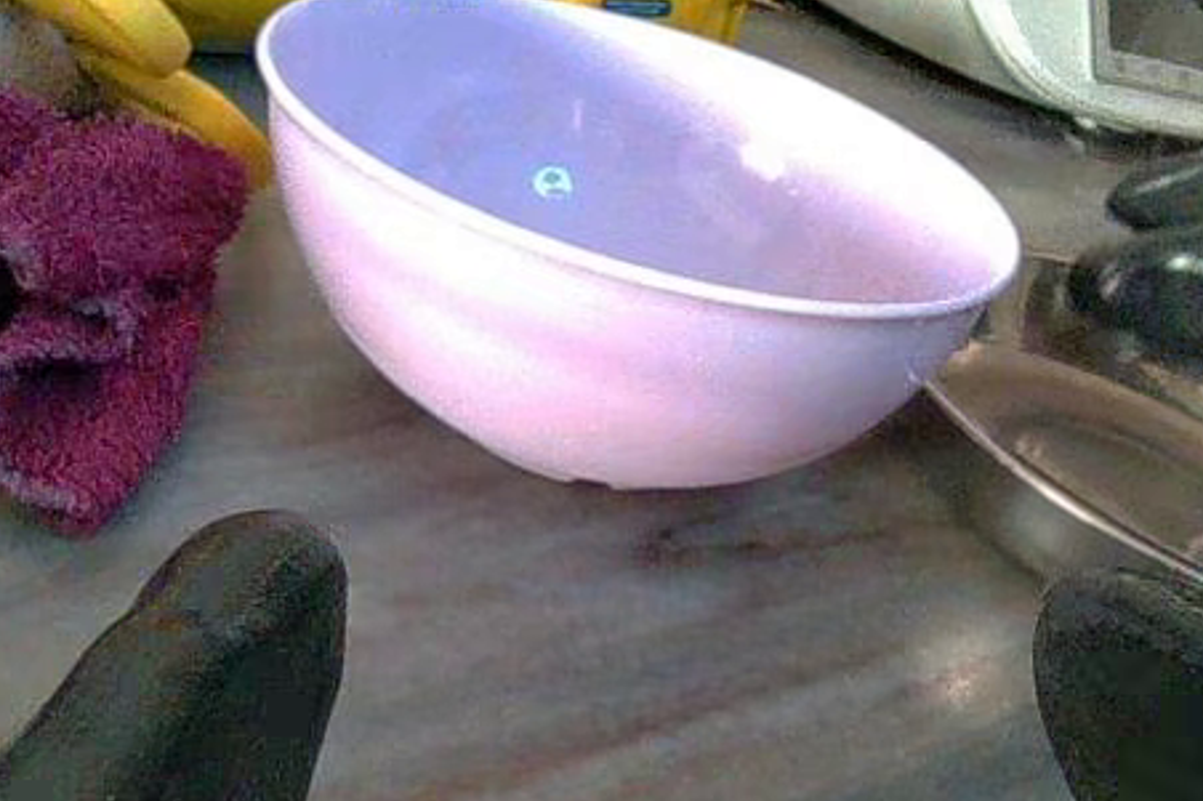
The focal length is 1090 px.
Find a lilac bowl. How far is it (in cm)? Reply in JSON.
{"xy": [608, 286], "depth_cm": 14.5}
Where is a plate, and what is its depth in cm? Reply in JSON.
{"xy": [1169, 461], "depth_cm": 27.5}
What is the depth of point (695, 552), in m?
0.202
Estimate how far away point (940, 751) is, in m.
0.178
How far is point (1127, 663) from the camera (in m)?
0.085
